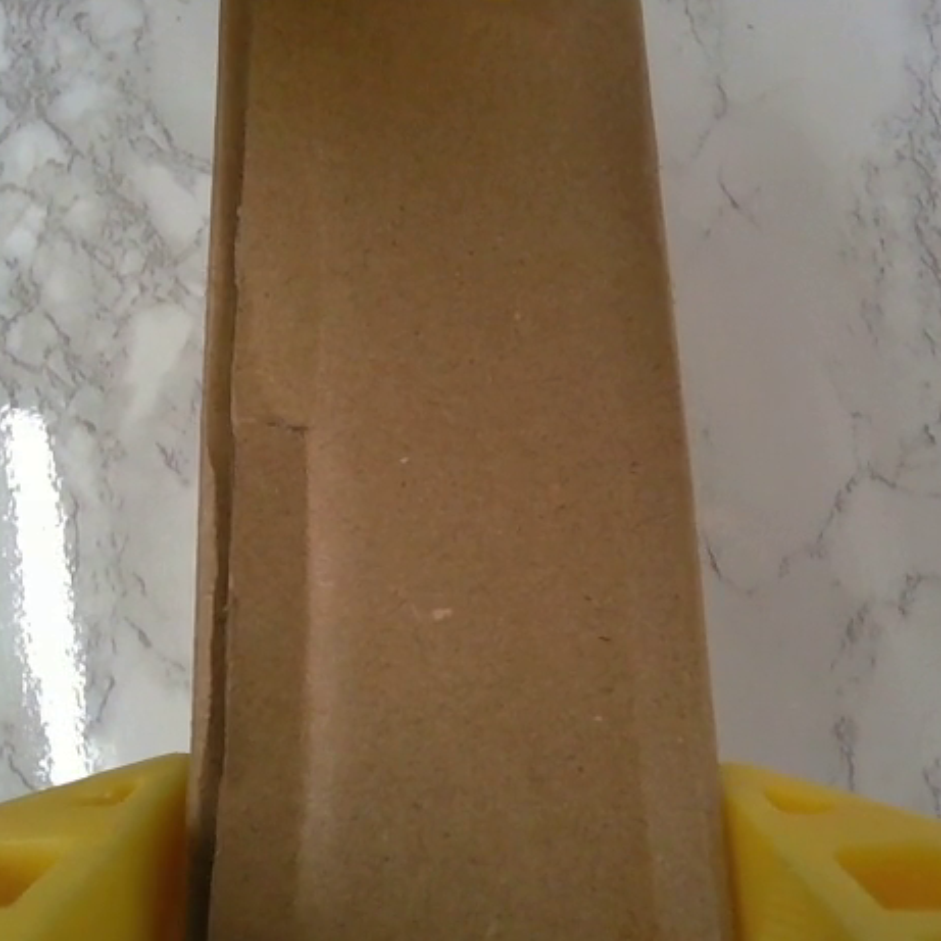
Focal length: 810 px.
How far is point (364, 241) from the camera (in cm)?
9.4
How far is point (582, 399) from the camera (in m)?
0.09
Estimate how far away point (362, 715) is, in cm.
7.6
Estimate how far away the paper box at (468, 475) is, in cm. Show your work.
Real size ≈ 5.3 cm
Opposite edges: (201, 475), (688, 475)
Apparent size = 688 − 201 = 487 px
Distance from the camera = focal length × real size ÷ apparent size = 810 × 5.3 ÷ 487 = 8.8 cm
